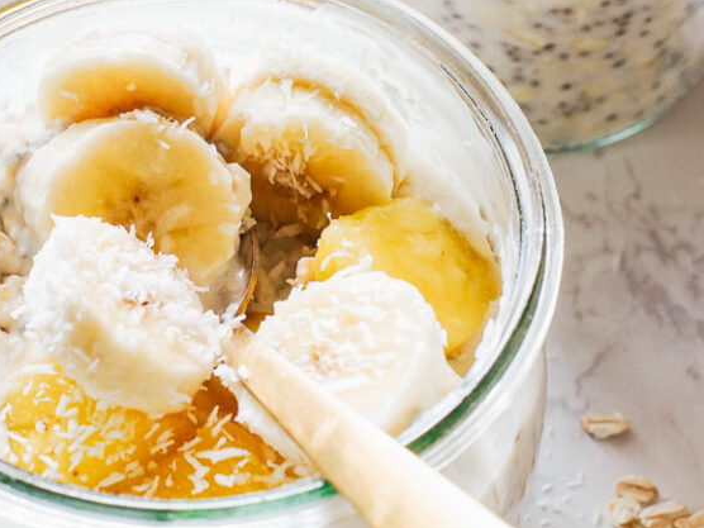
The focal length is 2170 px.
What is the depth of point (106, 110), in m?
0.344
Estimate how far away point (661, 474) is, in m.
0.375
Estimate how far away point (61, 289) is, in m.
0.306
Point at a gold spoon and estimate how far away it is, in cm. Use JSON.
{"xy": [426, 518], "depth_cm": 27.3}
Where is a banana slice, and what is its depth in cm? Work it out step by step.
Position in the image: (142, 188)
Edge pixels: (31, 158), (243, 217)
Apparent size = sqrt((243 - 31)**2 + (217 - 158)**2) = 220 px
Physical size ~ 3.4 cm
Depth = focal length * physical size / apparent size = 2170 * 3.4 / 220 = 33.5 cm
